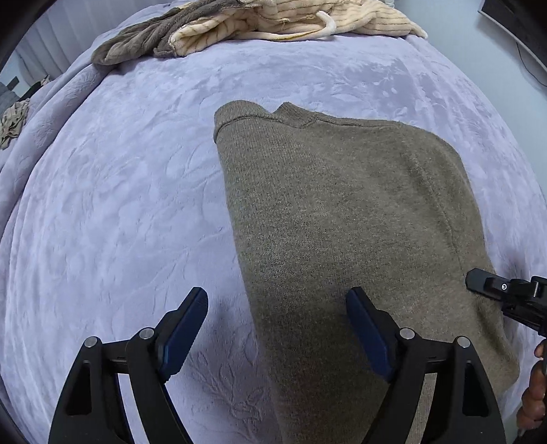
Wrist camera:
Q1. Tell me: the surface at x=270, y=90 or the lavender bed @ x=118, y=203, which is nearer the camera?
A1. The lavender bed @ x=118, y=203.

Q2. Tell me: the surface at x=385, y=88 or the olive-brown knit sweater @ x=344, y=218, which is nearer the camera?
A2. The olive-brown knit sweater @ x=344, y=218.

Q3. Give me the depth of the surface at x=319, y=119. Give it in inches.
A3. About 7 in.

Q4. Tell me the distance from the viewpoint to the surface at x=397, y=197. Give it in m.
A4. About 0.14 m.

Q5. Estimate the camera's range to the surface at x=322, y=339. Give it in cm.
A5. About 10 cm.

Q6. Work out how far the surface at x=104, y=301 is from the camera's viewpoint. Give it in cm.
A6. About 13 cm.

